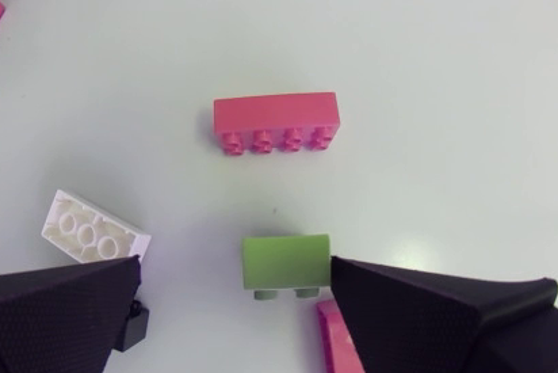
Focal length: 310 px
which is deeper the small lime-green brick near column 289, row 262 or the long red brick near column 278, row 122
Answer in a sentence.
Between the small lime-green brick near column 289, row 262 and the long red brick near column 278, row 122, the one lying at greater depth is the long red brick.
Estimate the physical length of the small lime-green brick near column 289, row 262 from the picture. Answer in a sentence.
The estimate for the length of the small lime-green brick near column 289, row 262 is 0.031 metres.
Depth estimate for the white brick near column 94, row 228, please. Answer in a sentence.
The distance from the camera to the white brick near column 94, row 228 is 0.160 metres.
